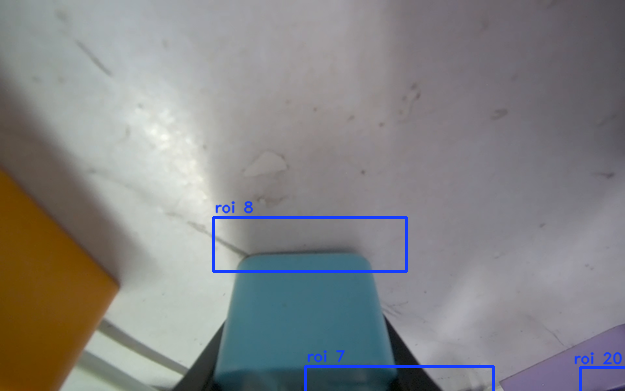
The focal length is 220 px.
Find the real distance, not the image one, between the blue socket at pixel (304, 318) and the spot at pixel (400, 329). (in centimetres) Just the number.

9.7

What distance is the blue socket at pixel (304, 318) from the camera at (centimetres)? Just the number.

6.3

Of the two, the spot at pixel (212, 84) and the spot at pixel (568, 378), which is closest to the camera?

spot at pixel (212, 84)

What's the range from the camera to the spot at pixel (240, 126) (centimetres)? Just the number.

4.9

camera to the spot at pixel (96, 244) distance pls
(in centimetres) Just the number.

6.4

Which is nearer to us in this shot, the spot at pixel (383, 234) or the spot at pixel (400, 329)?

spot at pixel (383, 234)

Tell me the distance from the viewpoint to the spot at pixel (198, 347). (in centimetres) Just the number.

11.2

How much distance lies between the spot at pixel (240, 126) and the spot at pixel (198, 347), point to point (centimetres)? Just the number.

11.5

